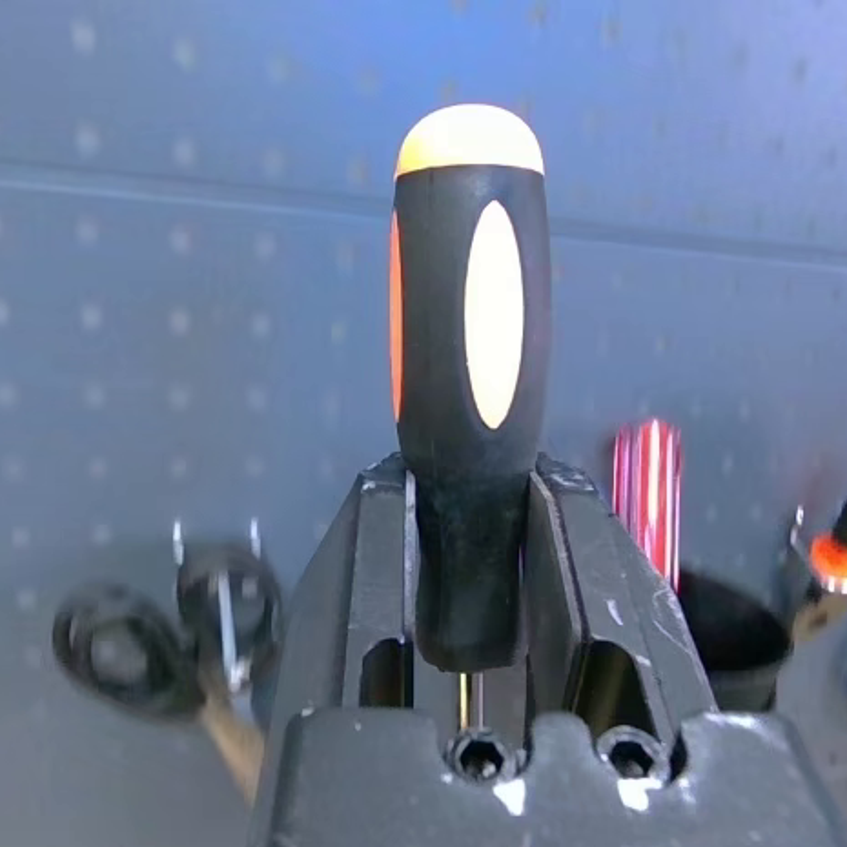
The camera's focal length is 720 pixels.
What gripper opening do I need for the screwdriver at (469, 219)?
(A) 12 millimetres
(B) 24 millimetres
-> (B)
